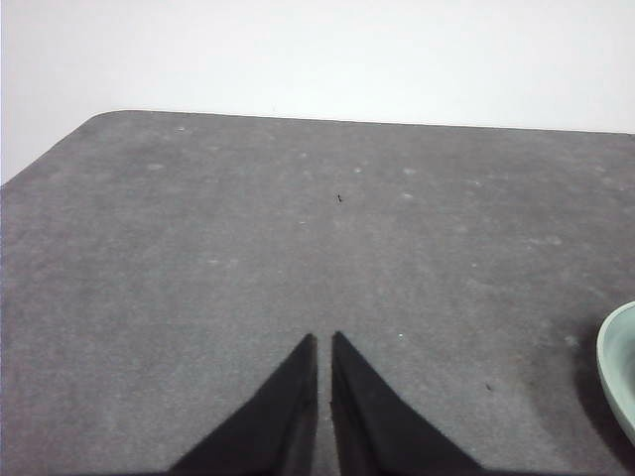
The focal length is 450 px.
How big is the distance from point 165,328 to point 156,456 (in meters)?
0.093

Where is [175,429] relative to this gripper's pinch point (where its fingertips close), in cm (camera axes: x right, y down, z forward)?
(-8.0, 7.1, 11.4)

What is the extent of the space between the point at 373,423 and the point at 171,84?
70.1 cm

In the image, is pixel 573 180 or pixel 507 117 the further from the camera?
pixel 507 117

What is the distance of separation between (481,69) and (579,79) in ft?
0.544

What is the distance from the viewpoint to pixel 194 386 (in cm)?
26.3

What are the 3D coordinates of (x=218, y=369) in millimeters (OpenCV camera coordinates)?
(-64, 80, 274)

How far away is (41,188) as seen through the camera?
46.1 centimetres

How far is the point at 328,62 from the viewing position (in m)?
0.681

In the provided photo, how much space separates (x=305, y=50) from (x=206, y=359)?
527mm

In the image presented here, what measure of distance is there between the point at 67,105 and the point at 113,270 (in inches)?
18.10

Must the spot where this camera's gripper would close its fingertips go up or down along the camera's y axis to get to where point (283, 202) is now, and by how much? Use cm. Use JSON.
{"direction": "up", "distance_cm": 6.7}

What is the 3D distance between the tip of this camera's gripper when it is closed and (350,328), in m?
0.193

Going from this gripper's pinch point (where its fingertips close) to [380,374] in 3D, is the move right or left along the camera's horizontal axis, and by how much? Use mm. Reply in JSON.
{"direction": "right", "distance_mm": 33}

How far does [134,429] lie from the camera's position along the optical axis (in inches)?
9.30

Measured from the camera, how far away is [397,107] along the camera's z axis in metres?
0.727

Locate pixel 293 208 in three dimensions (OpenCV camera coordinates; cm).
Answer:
(-3.2, -3.0, 46.0)

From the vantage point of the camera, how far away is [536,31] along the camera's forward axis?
0.678 meters

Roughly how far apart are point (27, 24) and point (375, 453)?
0.764 metres

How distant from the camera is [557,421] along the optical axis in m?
0.257

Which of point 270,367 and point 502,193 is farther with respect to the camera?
point 502,193

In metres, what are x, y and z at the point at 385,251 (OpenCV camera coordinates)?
(0.054, 0.012, 0.402)

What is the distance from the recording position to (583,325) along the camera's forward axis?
1.088 ft

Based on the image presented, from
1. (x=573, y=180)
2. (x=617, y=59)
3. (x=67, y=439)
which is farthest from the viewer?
(x=617, y=59)

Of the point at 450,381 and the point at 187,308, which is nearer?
the point at 450,381

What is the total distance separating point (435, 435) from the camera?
0.075 meters

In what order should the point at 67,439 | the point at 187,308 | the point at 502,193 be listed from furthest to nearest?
the point at 502,193 → the point at 187,308 → the point at 67,439
